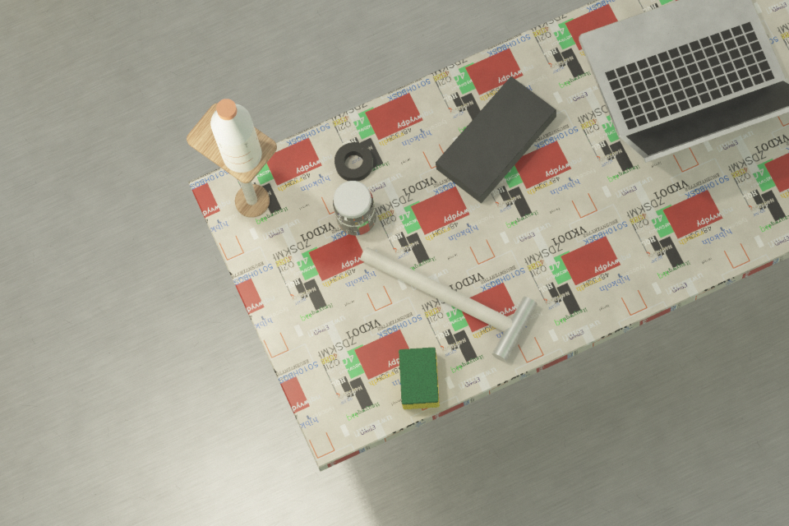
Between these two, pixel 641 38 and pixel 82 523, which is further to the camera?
pixel 82 523

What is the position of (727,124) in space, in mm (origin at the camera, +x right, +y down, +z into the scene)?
(540, -224, 4025)

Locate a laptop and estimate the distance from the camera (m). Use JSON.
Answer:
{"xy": [685, 74], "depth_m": 4.199}

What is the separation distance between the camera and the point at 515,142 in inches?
163.65

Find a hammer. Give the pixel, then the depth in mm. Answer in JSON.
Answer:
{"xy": [460, 302], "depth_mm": 4086}

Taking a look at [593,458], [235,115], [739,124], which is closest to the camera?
[235,115]

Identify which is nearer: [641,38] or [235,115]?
[235,115]

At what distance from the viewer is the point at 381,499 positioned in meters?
4.79

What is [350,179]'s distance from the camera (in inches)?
164.61

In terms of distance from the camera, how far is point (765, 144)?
416.4 cm

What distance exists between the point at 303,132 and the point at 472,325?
1.473ft

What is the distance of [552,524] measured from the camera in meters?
4.76

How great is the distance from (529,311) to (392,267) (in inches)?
9.41

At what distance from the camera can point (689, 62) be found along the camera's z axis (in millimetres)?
4205

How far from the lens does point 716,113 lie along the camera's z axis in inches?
162.05

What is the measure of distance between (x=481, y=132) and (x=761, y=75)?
0.48 meters

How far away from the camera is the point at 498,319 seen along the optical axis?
4072mm

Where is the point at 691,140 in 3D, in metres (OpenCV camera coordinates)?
(0.479, -0.197, 4.003)

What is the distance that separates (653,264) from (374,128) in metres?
0.53
